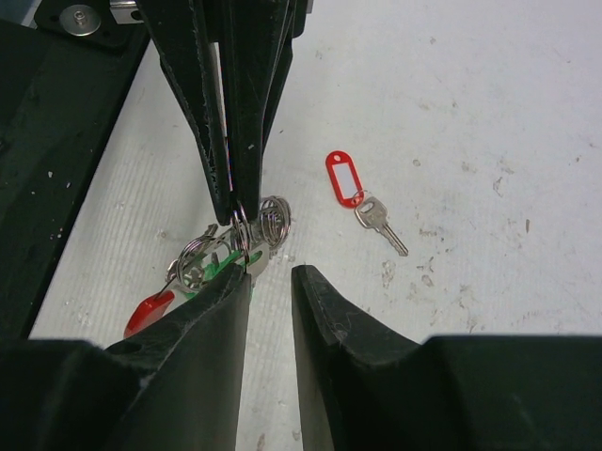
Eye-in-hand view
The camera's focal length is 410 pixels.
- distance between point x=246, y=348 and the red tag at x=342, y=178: 149 mm
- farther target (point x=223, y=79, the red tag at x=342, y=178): the red tag at x=342, y=178
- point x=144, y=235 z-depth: 278 mm
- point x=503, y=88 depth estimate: 401 mm
